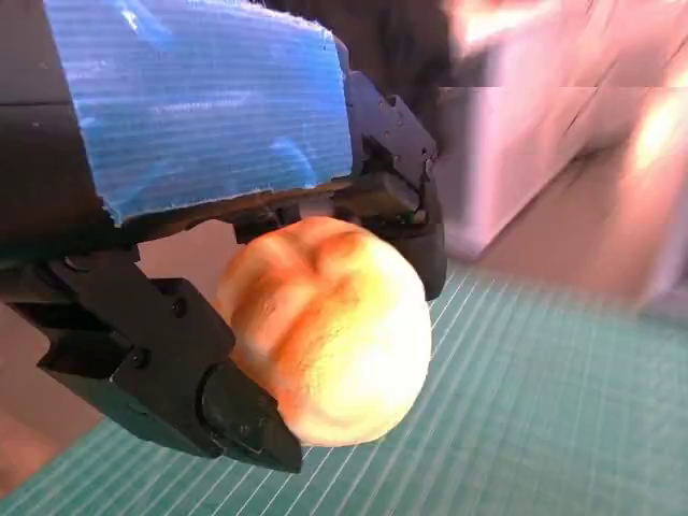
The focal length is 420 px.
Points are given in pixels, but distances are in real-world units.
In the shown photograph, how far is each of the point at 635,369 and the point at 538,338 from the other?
1.94 inches

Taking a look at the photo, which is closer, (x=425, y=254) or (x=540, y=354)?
(x=425, y=254)

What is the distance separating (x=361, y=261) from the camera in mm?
112

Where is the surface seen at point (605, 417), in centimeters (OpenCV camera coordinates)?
(12.5, 7.5, 19.8)

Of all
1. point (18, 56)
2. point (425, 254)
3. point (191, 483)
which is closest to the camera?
point (18, 56)

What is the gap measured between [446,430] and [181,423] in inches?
6.19

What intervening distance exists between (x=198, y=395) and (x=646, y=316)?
271 millimetres

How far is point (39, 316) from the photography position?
7.1 cm

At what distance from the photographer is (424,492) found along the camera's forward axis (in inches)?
7.02

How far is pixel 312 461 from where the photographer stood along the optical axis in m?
0.197

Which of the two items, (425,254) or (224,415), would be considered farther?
(425,254)

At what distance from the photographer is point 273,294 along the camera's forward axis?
108mm

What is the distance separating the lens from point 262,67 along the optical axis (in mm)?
68

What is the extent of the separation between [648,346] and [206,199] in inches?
10.26

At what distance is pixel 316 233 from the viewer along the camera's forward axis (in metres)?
0.121

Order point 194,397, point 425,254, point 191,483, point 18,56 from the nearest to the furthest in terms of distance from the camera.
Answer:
point 18,56 < point 194,397 < point 425,254 < point 191,483

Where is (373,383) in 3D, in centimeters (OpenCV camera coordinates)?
(0.7, 2.9, 10.1)

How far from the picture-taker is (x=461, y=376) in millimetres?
230

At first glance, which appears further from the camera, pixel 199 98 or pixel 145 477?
pixel 145 477

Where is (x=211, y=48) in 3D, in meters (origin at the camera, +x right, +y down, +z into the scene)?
(-0.019, -0.031, 0.061)

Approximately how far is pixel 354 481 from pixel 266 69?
0.577 feet

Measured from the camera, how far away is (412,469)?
0.617 feet

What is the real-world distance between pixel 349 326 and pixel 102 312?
0.177ft
